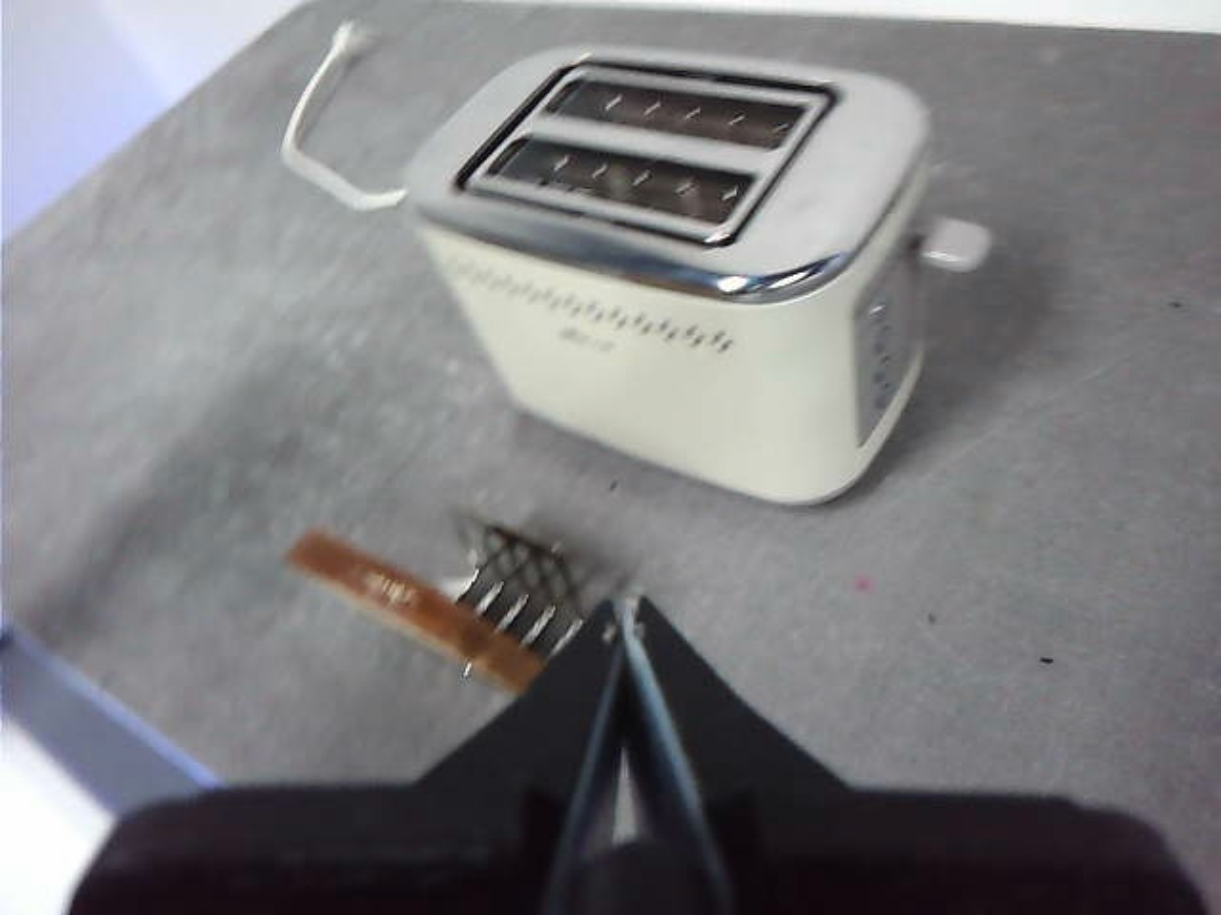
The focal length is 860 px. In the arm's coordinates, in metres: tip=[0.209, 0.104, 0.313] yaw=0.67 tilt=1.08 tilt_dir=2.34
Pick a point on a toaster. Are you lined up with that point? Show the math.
Toaster: pixel (670, 345)
Going straight down, the gripper lands: below the image
Gap right in the image ≈ -0.008 m
Gap up in the image ≈ 0.236 m
Image right, in the arm's axes = (cos(yaw), sin(yaw)) = (cos(0.67), sin(0.67)) = (0.784, 0.621)
Image up, in the arm's axes = (-sin(yaw), cos(yaw)) = (-0.621, 0.784)
Move = gap right × image right + gap up × image up = -0.008 × (0.784, 0.621) + 0.236 × (-0.621, 0.784) = (-0.153, 0.180) m
Goal = tip + move = (0.209, 0.104) + (-0.153, 0.180) = (0.056, 0.284) m
Length of the move = √((-0.153)² + 0.180²) = 0.236 m
Lined up (within 0.02 m)? 0.236 ≥ 0.02, so no
